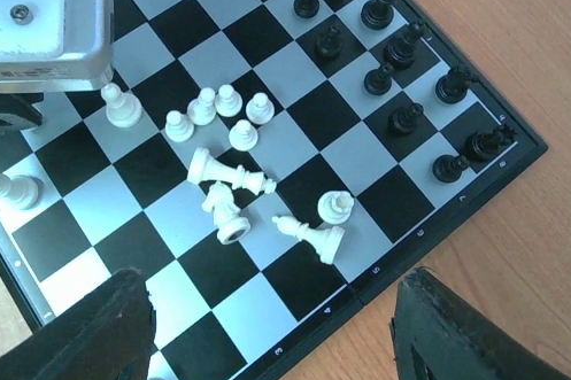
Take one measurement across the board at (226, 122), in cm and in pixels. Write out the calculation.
Physical size ≈ 25.3 cm
Opposite edges: (17, 301), (361, 7)
Size in pixels = sqrt((361 - 17)^2 + (301 - 7)^2) = 453 px
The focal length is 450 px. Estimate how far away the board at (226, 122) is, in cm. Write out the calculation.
Distance = focal length * physical size / size in pixels = 450 * 25.3 / 453 = 25.1 cm
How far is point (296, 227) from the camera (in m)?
0.233
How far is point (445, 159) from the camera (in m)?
0.247
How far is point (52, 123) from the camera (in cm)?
25.3
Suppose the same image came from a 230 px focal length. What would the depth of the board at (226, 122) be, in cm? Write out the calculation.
Distance = focal length * physical size / size in pixels = 230 * 25.3 / 453 = 12.8 cm
